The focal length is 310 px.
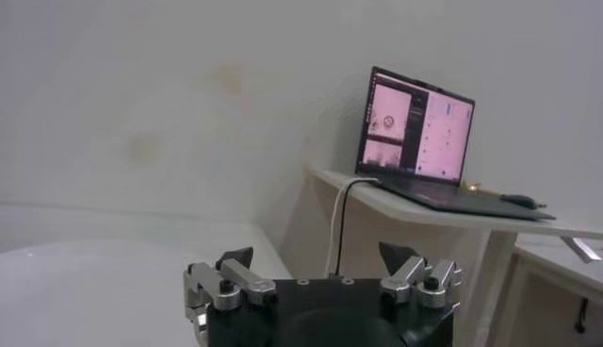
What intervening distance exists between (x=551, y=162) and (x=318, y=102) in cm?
94.8

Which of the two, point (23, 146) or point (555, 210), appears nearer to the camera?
point (23, 146)

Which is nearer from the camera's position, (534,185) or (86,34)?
(86,34)

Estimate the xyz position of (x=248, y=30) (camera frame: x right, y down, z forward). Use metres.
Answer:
(-0.122, -0.314, 0.667)

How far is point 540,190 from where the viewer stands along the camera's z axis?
44.75 inches

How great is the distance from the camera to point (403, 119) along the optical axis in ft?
2.538

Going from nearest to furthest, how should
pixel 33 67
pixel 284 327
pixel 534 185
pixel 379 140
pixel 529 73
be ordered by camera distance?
pixel 284 327, pixel 33 67, pixel 379 140, pixel 529 73, pixel 534 185

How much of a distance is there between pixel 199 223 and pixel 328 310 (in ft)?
1.974

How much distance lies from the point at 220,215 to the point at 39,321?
0.426 meters

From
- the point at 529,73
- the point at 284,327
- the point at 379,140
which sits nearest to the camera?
the point at 284,327

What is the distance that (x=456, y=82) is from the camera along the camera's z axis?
0.890m

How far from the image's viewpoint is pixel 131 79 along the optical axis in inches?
23.96

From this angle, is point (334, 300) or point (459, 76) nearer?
point (334, 300)

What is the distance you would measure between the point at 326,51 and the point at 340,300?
691mm

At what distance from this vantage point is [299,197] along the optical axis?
79.4 centimetres

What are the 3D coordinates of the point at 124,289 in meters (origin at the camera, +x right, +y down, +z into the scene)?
(-0.227, 0.142, 0.391)

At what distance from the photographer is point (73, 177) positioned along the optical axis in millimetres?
606

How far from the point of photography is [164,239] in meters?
0.565

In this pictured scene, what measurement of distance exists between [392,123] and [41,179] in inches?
29.33

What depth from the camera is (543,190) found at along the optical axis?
114.4 centimetres

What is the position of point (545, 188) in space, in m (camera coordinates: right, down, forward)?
(0.895, 0.041, 1.149)

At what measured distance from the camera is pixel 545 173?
112.9 centimetres

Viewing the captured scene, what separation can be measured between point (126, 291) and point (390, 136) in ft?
2.038
